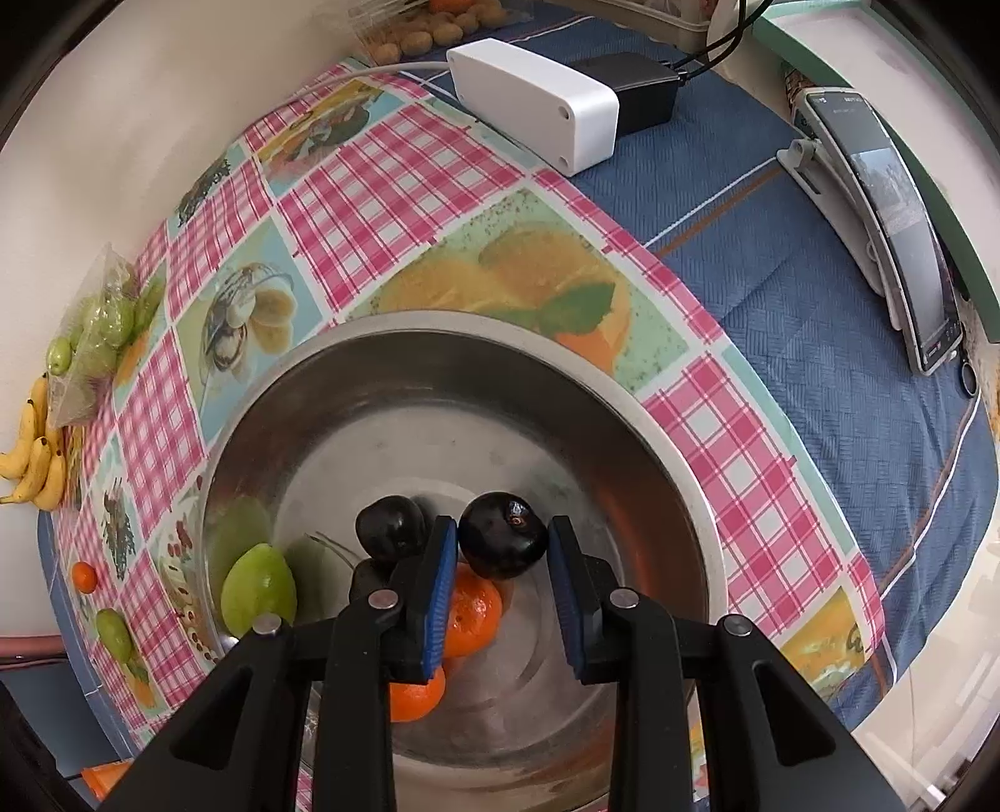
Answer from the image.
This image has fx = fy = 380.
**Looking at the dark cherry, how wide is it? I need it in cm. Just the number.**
2.7

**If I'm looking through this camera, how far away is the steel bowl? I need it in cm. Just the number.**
13.2

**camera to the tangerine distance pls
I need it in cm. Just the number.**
12.0

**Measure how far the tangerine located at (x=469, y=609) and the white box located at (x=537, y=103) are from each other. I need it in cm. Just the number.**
21.8

